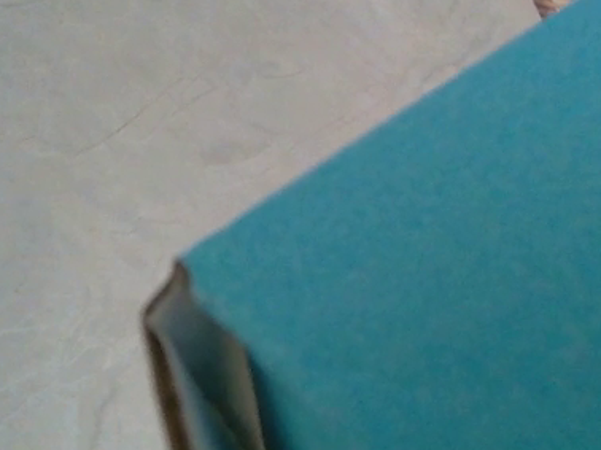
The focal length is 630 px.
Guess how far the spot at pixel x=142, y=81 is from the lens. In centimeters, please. I'd say 30.5 cm.
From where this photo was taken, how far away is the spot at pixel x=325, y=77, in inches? Approximately 15.1 in.
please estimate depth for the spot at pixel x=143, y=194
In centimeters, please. That's 28.6 cm.
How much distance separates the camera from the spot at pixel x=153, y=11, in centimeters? The camera is 32.2 cm from the spot at pixel x=153, y=11.
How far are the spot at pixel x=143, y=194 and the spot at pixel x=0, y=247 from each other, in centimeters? My estimate is 6.5 cm.
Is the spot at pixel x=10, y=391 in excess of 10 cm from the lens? Yep
